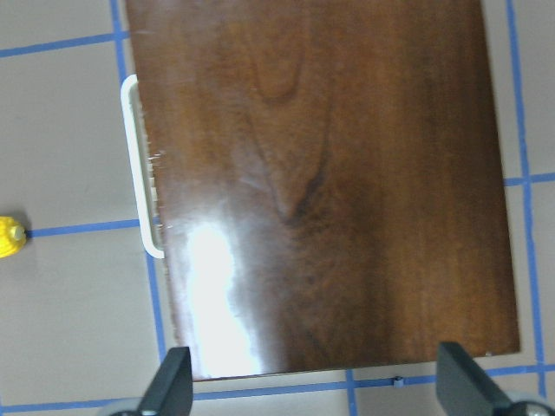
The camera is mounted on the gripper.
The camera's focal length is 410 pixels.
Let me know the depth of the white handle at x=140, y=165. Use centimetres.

38.4 cm

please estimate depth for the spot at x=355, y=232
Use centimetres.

29.9 cm

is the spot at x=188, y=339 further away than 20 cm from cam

Yes

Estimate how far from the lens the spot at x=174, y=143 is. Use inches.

11.9 in

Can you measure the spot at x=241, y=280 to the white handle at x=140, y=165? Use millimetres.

161 mm

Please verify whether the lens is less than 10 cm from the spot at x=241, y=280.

No

